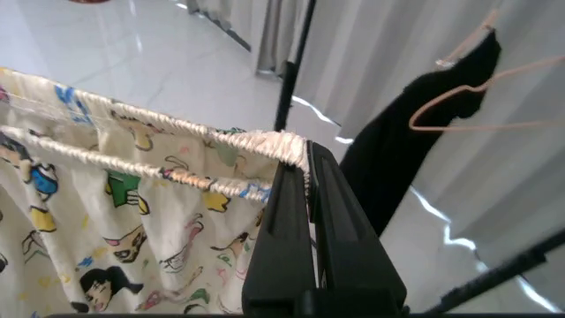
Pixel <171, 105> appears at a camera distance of 1.73 metres.
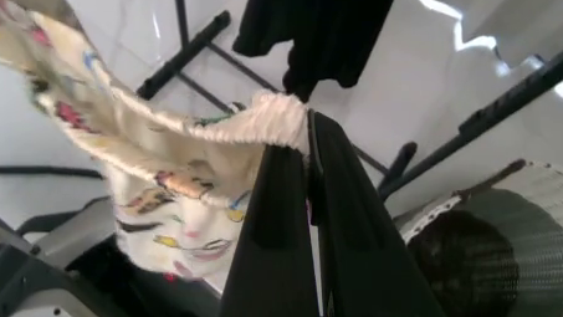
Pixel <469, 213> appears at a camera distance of 1.00 metres.
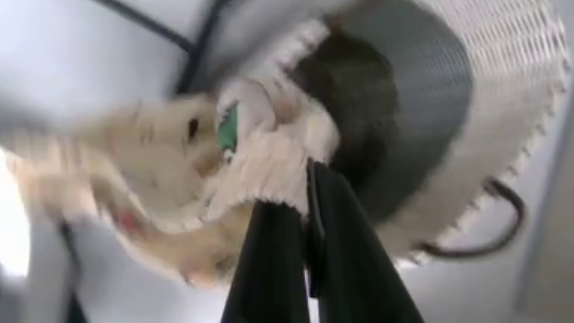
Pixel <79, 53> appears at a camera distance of 0.82 metres.
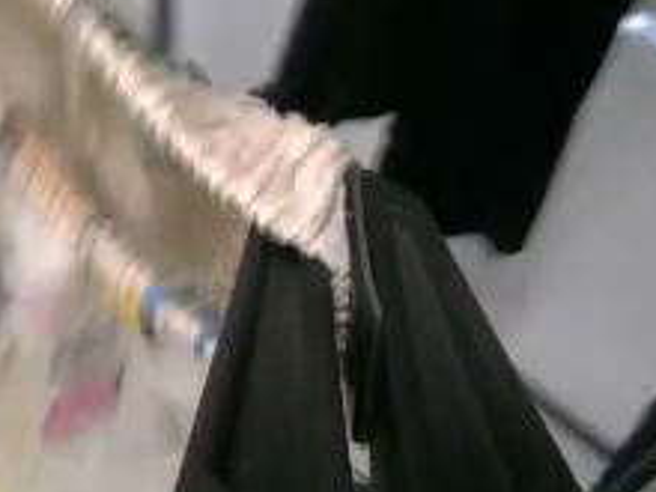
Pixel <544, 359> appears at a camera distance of 1.30 metres.
